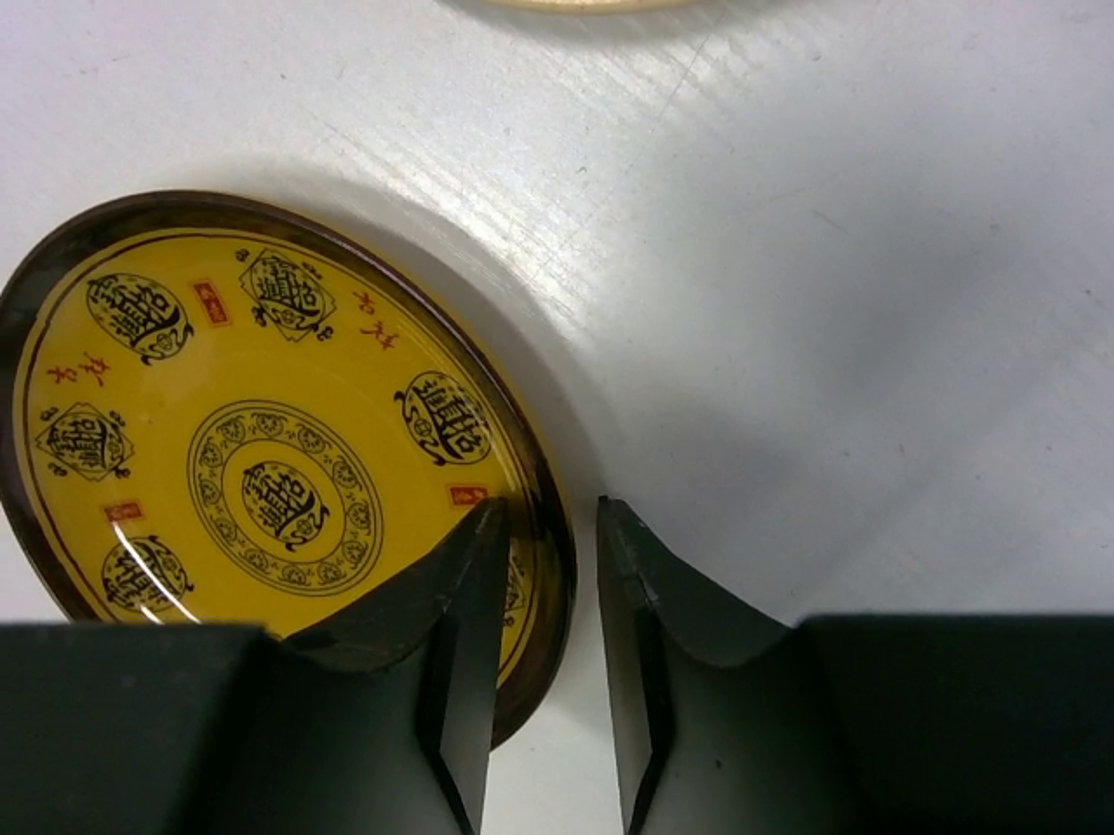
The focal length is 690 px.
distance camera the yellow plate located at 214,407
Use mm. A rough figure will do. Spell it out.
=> One hundred fifty-seven millimetres
